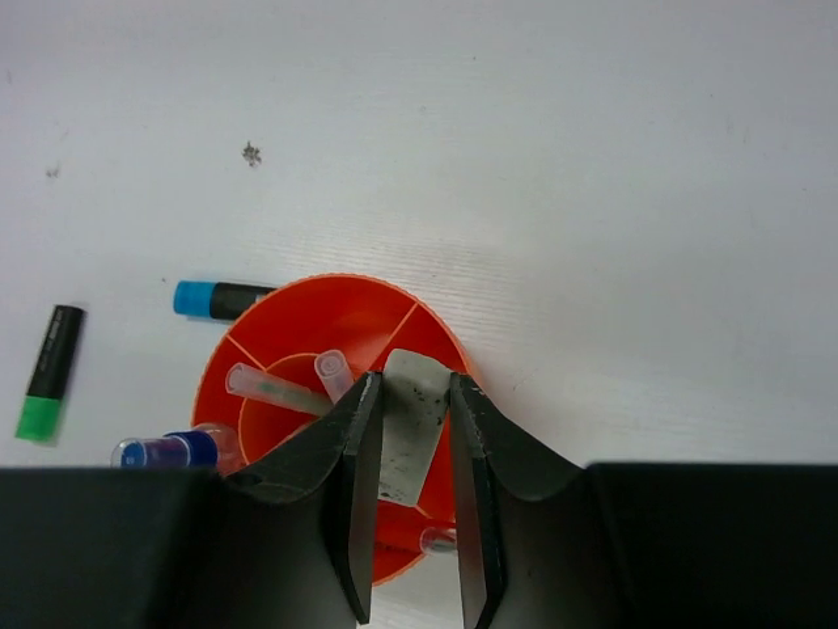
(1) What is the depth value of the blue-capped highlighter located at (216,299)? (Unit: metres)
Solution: Estimated at 0.364 metres.
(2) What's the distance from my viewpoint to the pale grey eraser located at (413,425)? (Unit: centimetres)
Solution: The pale grey eraser located at (413,425) sits about 15.2 centimetres away.
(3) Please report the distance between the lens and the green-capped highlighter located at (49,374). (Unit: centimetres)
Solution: 38.8 centimetres, roughly.
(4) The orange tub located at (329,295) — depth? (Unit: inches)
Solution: About 11.0 inches.
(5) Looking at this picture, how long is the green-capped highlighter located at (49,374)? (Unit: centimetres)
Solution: Around 10.4 centimetres, longest side.
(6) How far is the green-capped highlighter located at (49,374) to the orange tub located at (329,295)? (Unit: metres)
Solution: It's about 0.261 metres.
